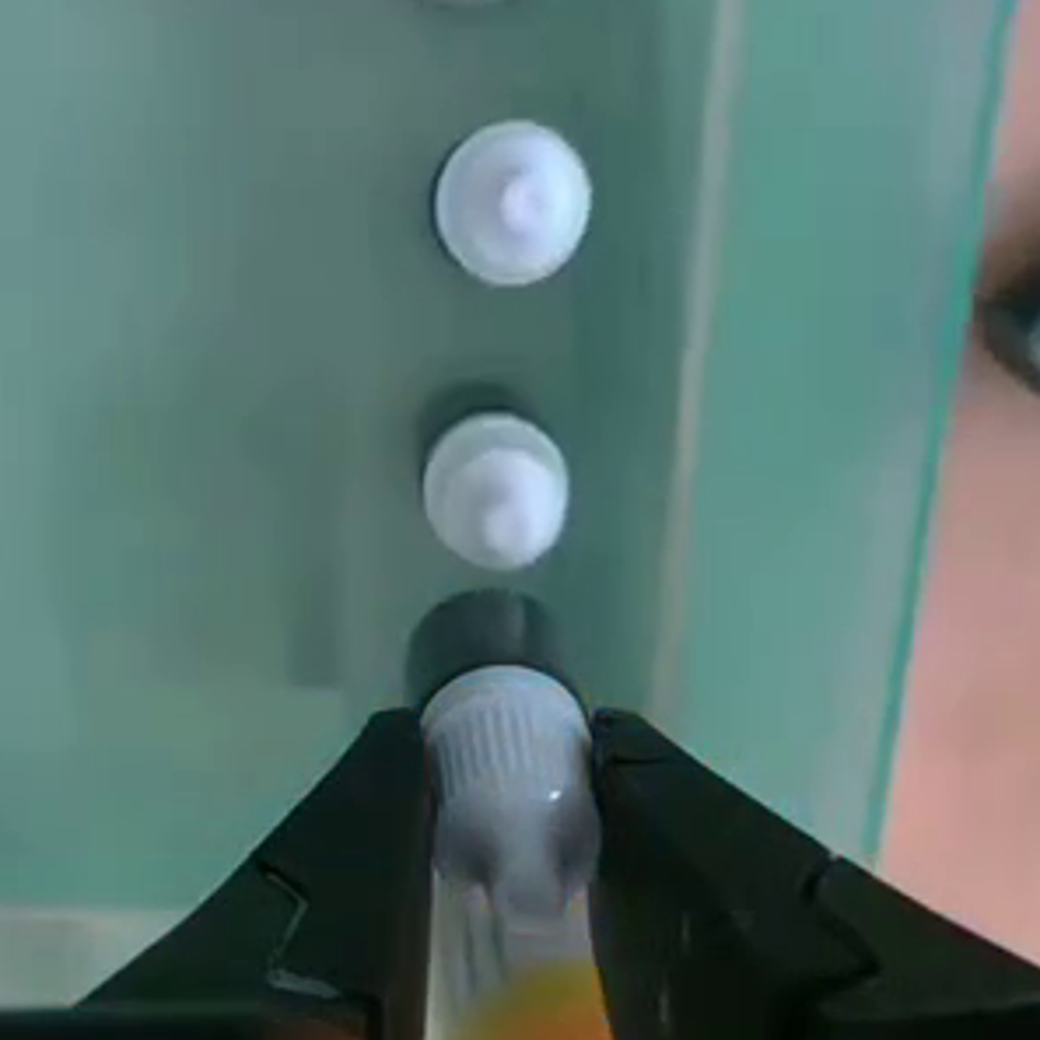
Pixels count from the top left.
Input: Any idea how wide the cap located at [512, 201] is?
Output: 0.7 in.
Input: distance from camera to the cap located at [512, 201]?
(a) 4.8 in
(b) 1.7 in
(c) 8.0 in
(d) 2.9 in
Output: a
